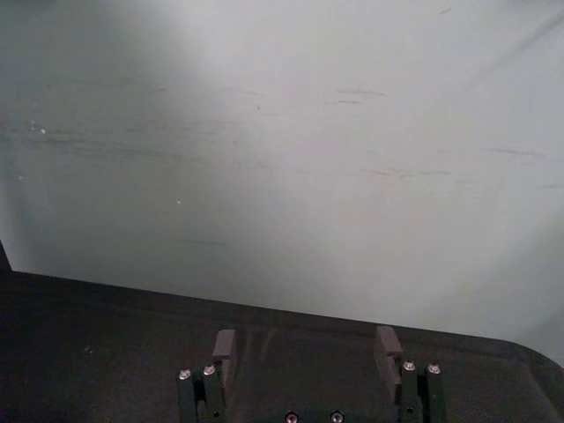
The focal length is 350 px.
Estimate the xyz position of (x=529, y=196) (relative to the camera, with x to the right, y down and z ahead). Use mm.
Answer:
(450, -28, 624)

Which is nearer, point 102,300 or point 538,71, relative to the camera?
point 102,300

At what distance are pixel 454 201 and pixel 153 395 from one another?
1.920ft

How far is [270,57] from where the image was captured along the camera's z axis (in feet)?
2.089

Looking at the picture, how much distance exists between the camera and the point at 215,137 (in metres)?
0.699

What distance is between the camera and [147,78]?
0.690 meters

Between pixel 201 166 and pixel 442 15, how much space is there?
1.681 feet

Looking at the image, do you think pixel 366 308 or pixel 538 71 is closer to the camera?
pixel 538 71

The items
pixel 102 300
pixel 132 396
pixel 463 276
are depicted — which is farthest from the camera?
pixel 463 276

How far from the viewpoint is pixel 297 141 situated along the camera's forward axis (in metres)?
0.671

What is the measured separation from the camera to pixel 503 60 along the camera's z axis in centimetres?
56.8

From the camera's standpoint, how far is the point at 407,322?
0.744m

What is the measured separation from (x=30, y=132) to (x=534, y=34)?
1000mm

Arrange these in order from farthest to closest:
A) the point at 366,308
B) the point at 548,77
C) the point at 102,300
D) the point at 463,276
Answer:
the point at 366,308 > the point at 463,276 > the point at 548,77 > the point at 102,300

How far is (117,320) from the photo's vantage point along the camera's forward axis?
1.369 ft

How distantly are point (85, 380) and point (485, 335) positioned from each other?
0.735 m

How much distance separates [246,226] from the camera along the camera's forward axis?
2.435 ft

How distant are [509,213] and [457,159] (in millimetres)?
142

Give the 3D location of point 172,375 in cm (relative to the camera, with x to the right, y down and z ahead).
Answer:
(-11.1, 16.7, 35.0)

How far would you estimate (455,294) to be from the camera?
705 mm

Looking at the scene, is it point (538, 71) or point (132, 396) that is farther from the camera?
point (538, 71)

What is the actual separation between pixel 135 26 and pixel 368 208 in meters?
0.575

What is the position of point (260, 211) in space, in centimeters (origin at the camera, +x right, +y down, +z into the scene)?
(-4.4, -0.2, 72.6)
